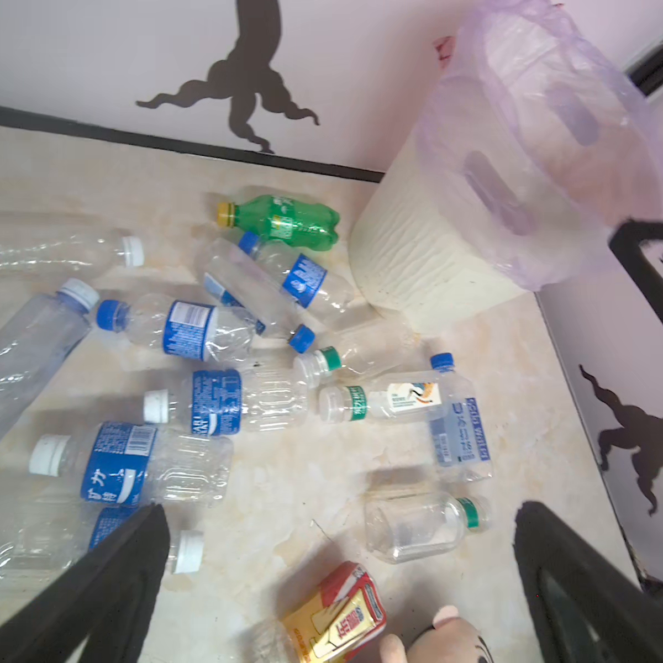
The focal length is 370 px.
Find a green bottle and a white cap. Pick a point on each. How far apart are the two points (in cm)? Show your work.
Green bottle: at (285, 219), depth ≈ 47.8 cm
White cap: at (50, 447), depth ≈ 31.2 cm
Difference across the image ≈ 28.1 cm
Depth difference = 47.8 − 31.2 = 16.6 cm
Total distance = √(difference across the image² + depth difference²) = √(28.1² + 16.6²) = 32.6 cm
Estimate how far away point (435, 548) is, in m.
0.407
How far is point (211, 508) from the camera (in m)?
0.349
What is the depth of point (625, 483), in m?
0.671
